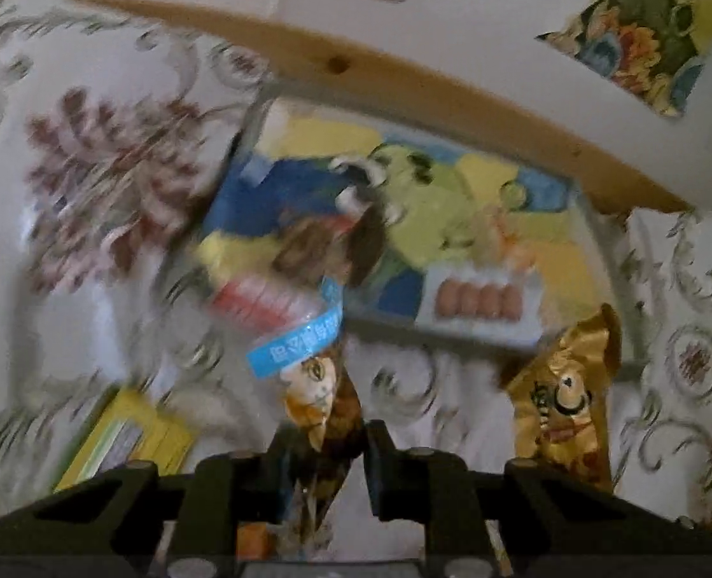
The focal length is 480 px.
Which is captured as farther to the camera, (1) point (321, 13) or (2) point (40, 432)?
(1) point (321, 13)

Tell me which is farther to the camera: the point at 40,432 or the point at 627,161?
the point at 627,161

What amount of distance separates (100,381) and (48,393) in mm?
32

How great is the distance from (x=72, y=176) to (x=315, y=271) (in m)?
0.175

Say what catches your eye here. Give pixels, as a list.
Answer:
- blue-banded snack packet (312, 381)

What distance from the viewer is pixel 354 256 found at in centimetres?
33.6

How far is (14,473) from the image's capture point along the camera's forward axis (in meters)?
0.179

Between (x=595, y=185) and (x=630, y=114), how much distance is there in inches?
5.13

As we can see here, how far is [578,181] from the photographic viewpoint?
0.477 metres

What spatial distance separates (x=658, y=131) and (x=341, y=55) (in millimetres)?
425

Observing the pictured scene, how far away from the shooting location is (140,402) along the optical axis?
0.767ft

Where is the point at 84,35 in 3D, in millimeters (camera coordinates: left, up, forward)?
(211, 207, 291)

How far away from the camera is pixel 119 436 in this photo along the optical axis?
0.214 m

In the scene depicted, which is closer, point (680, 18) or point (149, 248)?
point (149, 248)

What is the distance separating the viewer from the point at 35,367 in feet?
0.693

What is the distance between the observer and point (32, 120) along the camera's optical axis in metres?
0.245

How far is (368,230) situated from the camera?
36.0cm

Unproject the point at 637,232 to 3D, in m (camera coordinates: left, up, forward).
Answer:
(-0.297, 0.064, 0.432)
